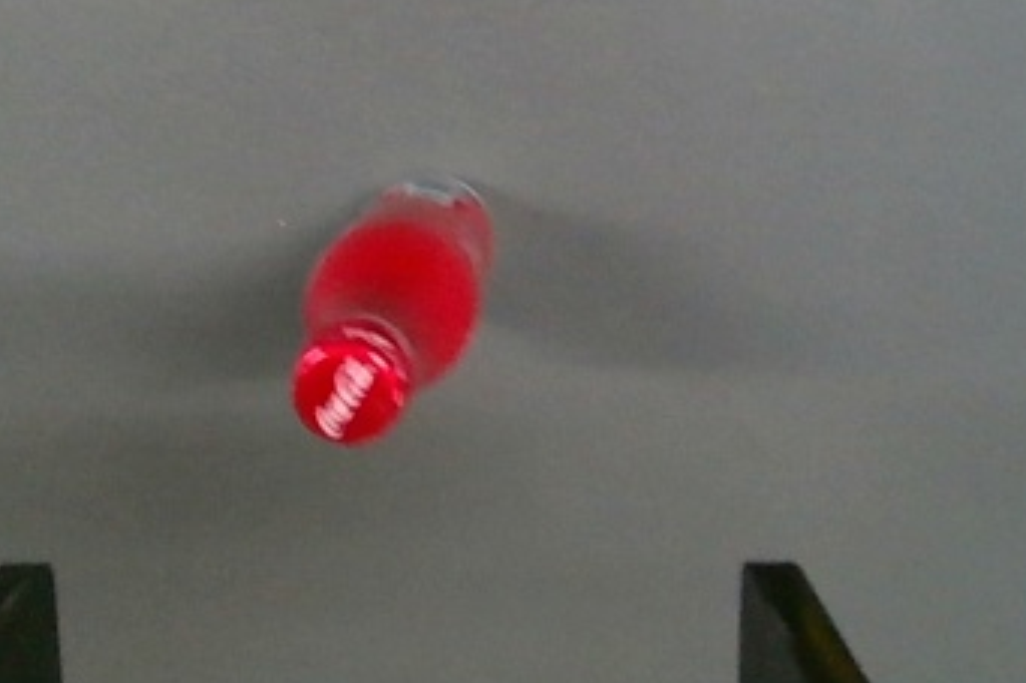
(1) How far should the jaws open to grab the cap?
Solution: 2.8 cm
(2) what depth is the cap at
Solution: 27.8 cm
